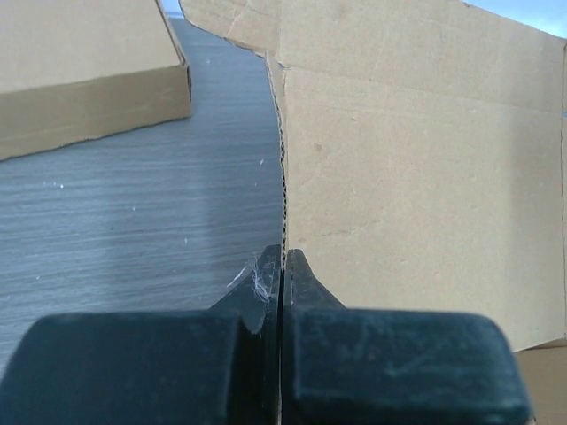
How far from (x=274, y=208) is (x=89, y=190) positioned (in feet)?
0.556

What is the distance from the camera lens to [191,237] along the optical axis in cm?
31.2

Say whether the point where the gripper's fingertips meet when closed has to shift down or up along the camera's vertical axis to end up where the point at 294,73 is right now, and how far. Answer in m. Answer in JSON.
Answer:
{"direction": "up", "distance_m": 0.090}

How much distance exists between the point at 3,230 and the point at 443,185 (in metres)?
0.341

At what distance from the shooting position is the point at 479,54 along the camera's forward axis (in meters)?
0.239

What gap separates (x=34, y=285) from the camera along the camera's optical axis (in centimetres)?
27.0

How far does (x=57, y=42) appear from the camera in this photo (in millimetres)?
296

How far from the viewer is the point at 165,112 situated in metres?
0.342

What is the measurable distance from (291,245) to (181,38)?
0.348 m

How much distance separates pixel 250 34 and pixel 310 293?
0.435 feet

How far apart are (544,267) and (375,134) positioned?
0.622 ft

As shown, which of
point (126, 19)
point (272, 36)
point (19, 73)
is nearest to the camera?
point (272, 36)

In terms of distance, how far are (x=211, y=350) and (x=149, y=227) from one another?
296 mm

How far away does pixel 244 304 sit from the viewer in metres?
0.087

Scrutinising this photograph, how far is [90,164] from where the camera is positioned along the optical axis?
32.2 cm

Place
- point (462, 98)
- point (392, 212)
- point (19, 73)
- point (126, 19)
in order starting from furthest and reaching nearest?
1. point (126, 19)
2. point (19, 73)
3. point (462, 98)
4. point (392, 212)

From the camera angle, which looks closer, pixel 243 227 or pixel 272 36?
pixel 272 36

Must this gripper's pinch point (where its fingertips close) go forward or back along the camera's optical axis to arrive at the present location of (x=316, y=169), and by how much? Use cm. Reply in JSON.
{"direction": "forward", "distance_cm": 3.4}

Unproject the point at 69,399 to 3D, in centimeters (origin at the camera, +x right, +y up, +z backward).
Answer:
(-1.9, -1.6, -3.0)

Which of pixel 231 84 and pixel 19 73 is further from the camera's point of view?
pixel 231 84

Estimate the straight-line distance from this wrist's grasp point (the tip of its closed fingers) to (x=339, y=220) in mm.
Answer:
53

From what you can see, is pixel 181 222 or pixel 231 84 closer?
pixel 181 222

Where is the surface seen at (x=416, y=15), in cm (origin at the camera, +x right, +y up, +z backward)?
(8.2, 12.3, -21.3)

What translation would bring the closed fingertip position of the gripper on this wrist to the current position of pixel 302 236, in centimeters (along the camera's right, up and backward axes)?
(1.2, 0.5, -2.8)

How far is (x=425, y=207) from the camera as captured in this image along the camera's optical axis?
8.57 inches

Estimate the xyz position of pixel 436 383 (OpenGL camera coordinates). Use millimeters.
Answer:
(13, -15, -30)

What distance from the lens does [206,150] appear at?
1.158 feet
